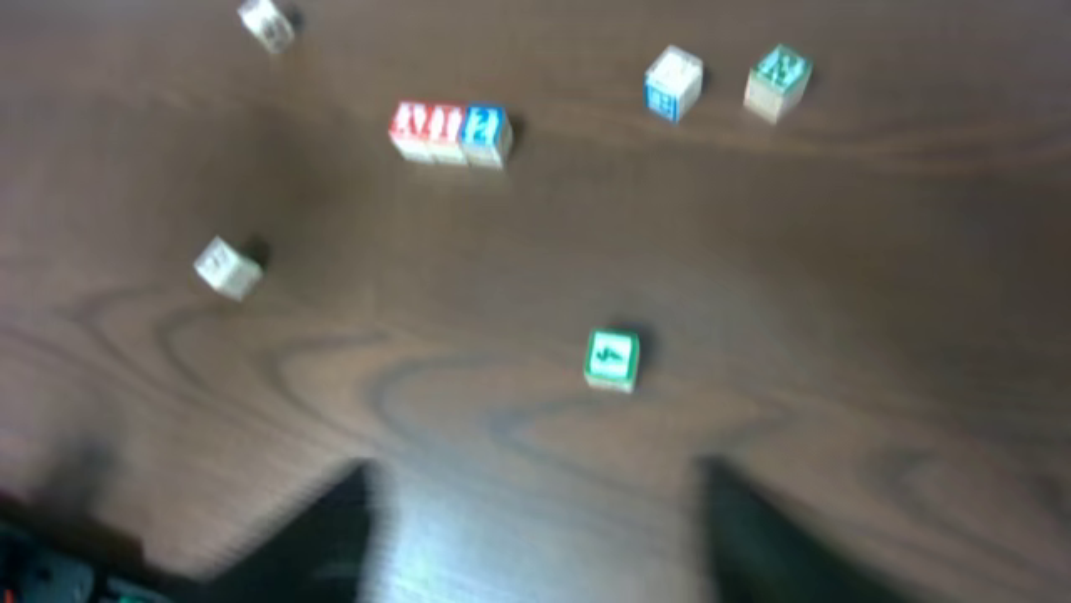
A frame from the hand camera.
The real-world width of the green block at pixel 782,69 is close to 0.03 m.
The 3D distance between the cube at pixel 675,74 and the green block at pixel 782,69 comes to 0.07 m.
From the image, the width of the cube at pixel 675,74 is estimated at 0.04 m.
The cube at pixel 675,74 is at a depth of 0.38 m.
